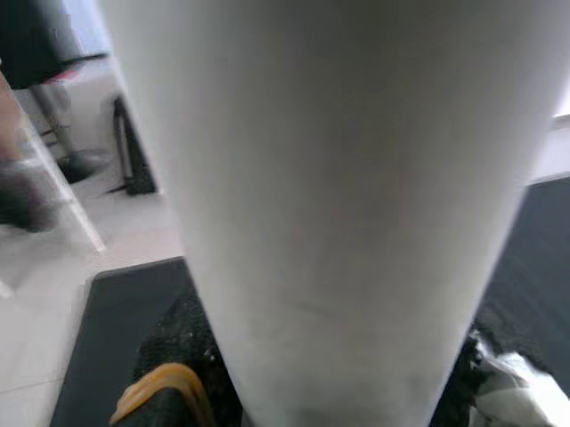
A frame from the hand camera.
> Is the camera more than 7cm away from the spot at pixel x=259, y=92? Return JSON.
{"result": false}
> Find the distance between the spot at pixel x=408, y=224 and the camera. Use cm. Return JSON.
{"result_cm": 4.4}
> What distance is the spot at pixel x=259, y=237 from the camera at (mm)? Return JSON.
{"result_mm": 46}
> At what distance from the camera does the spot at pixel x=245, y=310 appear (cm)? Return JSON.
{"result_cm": 5.5}
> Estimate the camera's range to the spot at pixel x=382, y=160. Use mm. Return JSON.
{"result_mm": 39}
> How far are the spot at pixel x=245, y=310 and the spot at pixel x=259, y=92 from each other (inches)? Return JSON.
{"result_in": 1.3}
